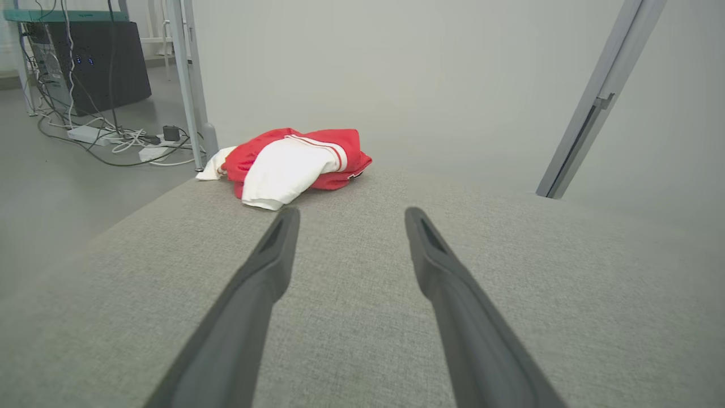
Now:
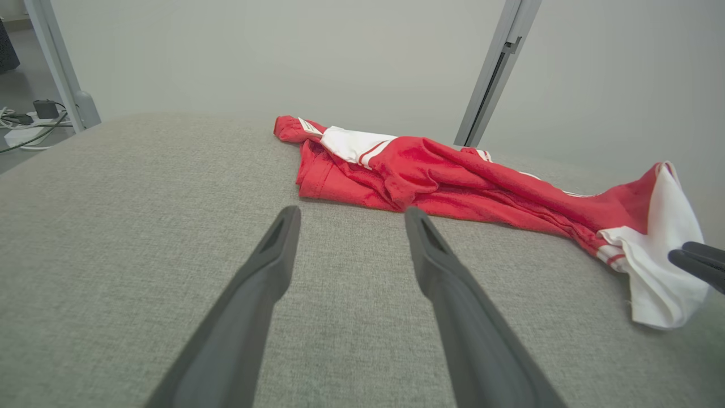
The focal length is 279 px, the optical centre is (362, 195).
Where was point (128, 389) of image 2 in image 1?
[304, 370]
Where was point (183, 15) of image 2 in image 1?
[299, 69]
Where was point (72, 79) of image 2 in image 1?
[202, 113]
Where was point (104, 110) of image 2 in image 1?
[222, 139]
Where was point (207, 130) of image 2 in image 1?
hidden
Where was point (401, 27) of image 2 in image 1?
[490, 82]
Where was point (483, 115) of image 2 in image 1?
[569, 167]
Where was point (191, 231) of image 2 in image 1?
[332, 252]
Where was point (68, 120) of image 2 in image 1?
[188, 144]
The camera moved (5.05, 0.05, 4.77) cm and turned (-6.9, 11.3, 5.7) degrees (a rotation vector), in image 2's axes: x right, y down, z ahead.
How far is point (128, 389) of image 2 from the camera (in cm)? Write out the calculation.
Match in image 1: (304, 370)
Lens distortion: too large to triangulate
Depth by eye ~ 12.3 cm
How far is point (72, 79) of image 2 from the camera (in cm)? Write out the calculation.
Match in image 1: (202, 113)
Lens distortion: too large to triangulate
Depth by eye ~ 64.4 cm
